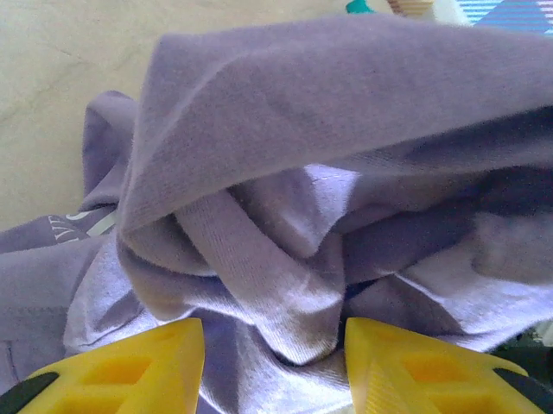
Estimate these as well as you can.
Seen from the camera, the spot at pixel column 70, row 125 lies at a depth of 29 cm.
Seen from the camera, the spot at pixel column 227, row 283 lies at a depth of 7 cm.
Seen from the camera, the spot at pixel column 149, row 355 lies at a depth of 7 cm.
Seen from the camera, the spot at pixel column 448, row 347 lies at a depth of 7 cm.
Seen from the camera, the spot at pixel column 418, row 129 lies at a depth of 5 cm.
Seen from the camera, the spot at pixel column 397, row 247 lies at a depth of 9 cm.
